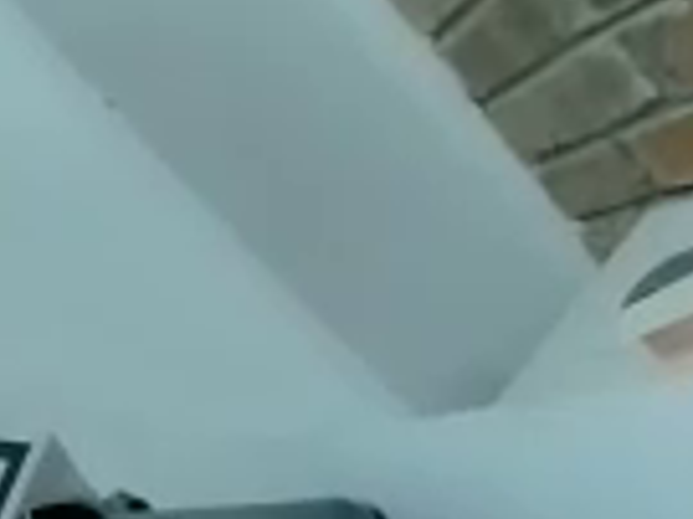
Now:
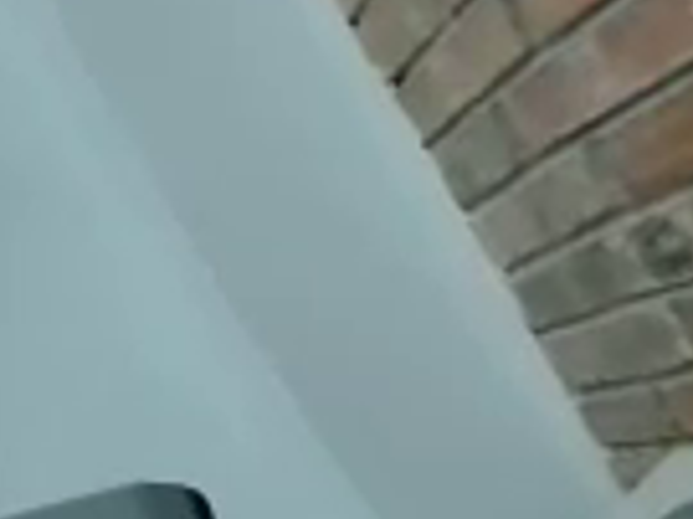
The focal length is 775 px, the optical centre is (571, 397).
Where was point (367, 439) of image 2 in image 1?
[310, 249]
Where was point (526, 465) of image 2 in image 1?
[491, 251]
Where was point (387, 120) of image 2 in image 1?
out of view
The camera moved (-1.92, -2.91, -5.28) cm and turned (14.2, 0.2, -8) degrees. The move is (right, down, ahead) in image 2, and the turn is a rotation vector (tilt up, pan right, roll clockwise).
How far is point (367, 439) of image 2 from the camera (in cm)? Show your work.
Same point in image 1: (310, 249)
Lens distortion: too large to triangulate
Estimated depth ≈ 58.3 cm
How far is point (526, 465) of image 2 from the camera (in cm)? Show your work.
Same point in image 1: (491, 251)
Lens distortion: small
With the camera's turn undone = (491, 251) rotated by (-14.2, -0.2, 8) degrees = (497, 434)
Shift in y = 434 - 465 = -31 px
Pixels from centre = 434 - 397 = 37 px
Depth = (focal length × move down - pixels from centre × move ahead) / shift = (775 × (-2.91) - 37 × (-5.28)) / (-31) = (-2255.25 - (-195.36)) / (-31) = -2059.89 / (-31) = 66.4 cm
